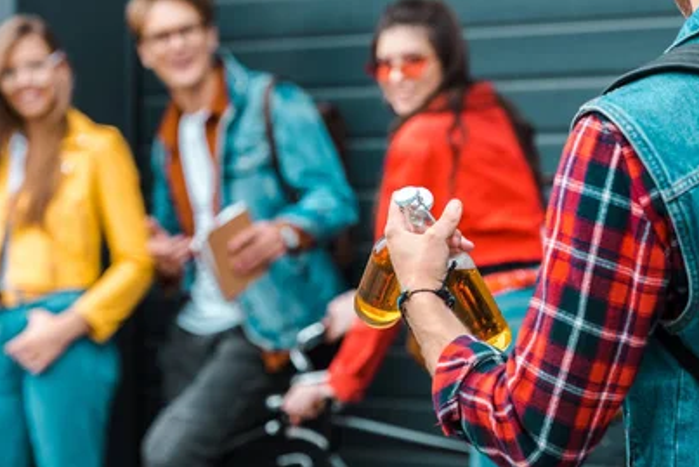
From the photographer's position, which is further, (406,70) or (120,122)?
(120,122)

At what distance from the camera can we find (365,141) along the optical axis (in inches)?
195

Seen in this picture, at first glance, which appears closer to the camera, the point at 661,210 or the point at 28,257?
the point at 661,210

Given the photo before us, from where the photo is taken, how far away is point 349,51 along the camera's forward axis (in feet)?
16.3

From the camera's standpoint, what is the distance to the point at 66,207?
176 inches

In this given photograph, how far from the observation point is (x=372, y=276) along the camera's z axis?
206 cm

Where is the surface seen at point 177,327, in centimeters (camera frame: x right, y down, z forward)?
(-60, 33, 477)

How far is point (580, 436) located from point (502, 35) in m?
3.10

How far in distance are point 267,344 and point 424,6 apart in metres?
1.23

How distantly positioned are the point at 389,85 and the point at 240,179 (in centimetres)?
79

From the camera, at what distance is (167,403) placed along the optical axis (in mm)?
5091

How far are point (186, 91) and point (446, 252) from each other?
2.85 metres

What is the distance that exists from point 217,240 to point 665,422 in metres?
2.62

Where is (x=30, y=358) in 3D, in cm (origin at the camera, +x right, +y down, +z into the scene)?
(-102, 40, 436)

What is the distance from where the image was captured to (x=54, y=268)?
176 inches

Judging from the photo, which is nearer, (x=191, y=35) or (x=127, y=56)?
(x=191, y=35)

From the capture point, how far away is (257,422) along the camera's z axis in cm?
450

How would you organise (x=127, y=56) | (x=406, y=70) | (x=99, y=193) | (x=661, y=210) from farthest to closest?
(x=127, y=56) → (x=99, y=193) → (x=406, y=70) → (x=661, y=210)

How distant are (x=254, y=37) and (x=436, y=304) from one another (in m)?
3.46

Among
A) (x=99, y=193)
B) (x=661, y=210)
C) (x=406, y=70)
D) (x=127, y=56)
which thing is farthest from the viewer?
(x=127, y=56)

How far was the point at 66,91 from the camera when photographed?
462 centimetres

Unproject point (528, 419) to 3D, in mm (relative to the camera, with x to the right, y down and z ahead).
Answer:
(228, 237, 1735)

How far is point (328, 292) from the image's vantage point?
14.9 feet
